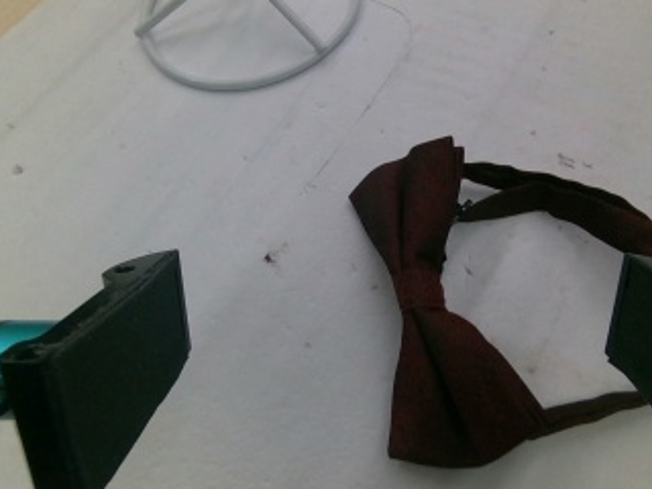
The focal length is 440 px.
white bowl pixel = not in the image
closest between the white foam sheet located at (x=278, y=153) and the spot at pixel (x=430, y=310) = the spot at pixel (x=430, y=310)
